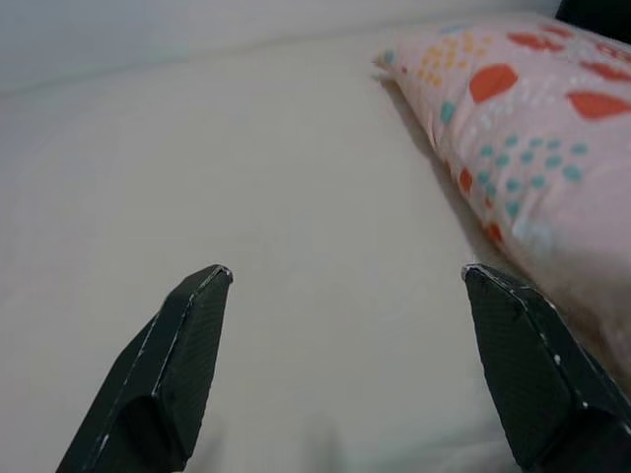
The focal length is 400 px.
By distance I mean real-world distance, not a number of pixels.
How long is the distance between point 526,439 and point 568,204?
0.29 meters

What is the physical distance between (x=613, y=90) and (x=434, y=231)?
22.9cm

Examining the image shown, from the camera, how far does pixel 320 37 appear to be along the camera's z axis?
89.5 centimetres

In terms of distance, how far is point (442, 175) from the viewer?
501 mm

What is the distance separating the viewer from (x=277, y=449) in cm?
28.3

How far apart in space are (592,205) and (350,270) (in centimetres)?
20.4

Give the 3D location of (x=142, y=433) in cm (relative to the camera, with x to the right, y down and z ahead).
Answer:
(-3.0, 3.2, 6.9)

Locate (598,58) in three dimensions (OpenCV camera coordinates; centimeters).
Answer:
(33.0, -21.8, 49.2)

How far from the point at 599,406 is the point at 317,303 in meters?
0.31

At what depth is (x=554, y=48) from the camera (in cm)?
50.3

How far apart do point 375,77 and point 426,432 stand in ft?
2.02

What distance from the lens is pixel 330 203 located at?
1.560ft

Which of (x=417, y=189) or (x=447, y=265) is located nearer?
(x=447, y=265)

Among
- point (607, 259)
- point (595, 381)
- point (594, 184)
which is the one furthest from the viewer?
point (594, 184)

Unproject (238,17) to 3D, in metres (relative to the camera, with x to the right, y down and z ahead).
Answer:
(-0.172, -0.458, 0.837)

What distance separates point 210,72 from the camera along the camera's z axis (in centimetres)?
78.7

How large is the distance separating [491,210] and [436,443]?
209 mm

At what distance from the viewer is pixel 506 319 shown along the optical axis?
9.0 cm

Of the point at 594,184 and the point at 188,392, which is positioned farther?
the point at 594,184

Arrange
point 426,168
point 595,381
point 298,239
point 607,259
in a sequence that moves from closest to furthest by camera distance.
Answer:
1. point 595,381
2. point 607,259
3. point 298,239
4. point 426,168

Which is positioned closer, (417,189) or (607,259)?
(607,259)

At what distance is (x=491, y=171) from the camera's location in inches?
15.44

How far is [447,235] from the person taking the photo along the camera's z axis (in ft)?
1.40
